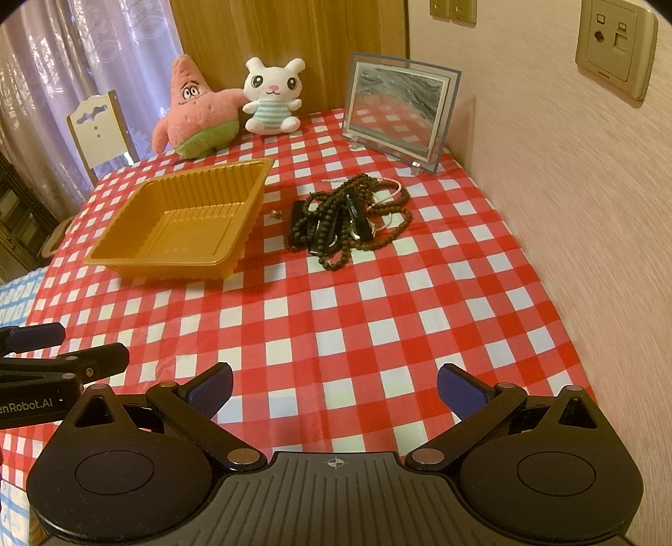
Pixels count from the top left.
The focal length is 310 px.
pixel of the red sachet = Not in this picture.
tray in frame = True.
